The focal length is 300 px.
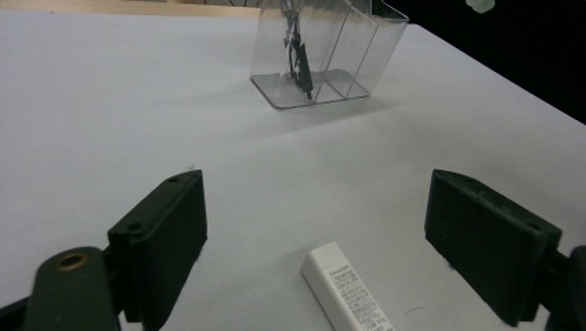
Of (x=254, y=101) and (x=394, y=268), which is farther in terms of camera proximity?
(x=254, y=101)

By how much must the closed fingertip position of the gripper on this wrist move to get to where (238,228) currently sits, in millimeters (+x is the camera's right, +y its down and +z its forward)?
(-42, 29, 63)

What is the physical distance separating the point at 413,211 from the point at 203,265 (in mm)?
155

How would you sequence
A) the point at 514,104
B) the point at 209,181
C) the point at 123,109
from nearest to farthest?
the point at 209,181 < the point at 123,109 < the point at 514,104

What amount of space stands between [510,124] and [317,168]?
308 millimetres

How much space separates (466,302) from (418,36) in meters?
0.521

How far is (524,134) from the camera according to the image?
374mm

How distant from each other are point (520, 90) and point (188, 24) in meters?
0.520

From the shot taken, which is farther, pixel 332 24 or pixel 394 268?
pixel 332 24

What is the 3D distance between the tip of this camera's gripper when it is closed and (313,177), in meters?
0.110

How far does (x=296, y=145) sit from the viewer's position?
245 mm

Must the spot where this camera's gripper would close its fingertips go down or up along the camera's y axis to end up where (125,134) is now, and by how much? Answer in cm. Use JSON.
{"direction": "up", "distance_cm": 2.9}

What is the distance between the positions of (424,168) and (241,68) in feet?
0.677

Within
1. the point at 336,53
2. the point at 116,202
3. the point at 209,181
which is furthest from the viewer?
the point at 336,53

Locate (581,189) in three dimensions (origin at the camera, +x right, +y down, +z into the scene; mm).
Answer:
(301, 25, 312)

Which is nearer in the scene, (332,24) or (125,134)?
(125,134)

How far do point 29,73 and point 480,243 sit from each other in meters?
0.303

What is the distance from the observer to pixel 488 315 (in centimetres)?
17.8

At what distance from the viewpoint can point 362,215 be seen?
0.209m

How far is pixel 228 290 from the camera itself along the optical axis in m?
0.150

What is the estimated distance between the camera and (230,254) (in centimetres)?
16.4

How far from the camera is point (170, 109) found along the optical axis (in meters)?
0.237

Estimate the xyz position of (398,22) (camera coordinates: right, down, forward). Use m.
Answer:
(0.097, -0.131, 0.273)

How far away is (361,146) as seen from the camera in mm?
267

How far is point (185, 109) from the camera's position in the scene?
0.794 feet

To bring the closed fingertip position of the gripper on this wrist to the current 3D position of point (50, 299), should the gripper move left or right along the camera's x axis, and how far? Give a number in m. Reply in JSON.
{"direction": "left", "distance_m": 0.050}

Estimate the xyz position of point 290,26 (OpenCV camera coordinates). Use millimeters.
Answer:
(-2, -108, 232)
